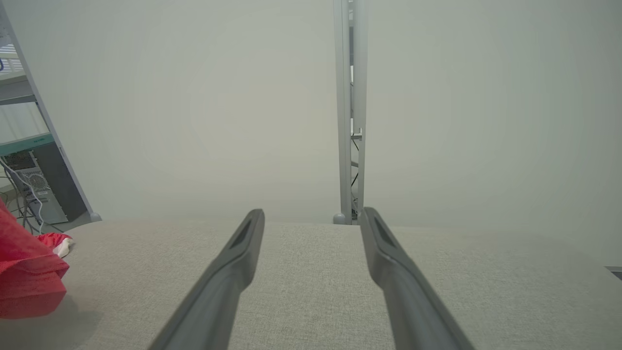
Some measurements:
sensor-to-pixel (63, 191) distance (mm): 1233
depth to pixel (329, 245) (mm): 399
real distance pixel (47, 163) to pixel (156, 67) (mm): 999
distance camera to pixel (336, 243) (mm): 407
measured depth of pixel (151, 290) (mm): 324
